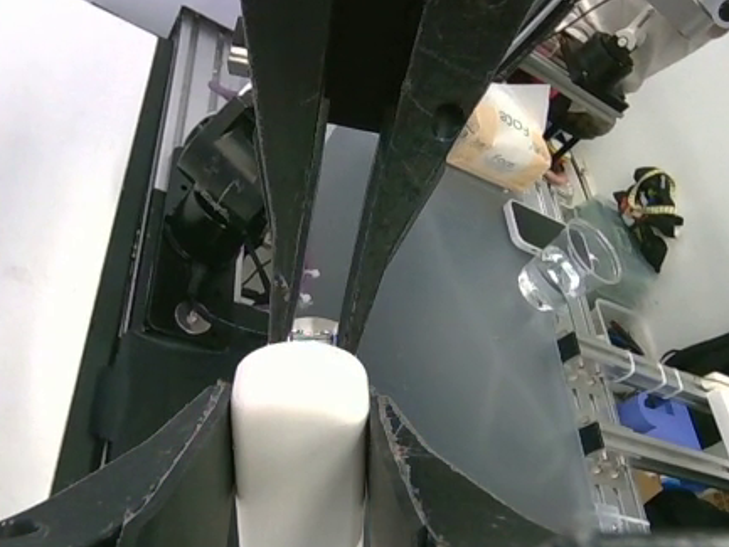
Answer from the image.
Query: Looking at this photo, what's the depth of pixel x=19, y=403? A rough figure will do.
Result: Approximately 408 mm.
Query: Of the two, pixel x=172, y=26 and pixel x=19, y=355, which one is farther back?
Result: Pixel x=172, y=26.
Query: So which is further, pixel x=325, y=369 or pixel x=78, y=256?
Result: Pixel x=78, y=256.
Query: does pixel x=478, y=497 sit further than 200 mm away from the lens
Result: No.
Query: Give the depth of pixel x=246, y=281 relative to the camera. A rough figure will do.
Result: Approximately 570 mm.
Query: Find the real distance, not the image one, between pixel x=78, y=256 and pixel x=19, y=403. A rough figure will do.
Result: Approximately 129 mm.
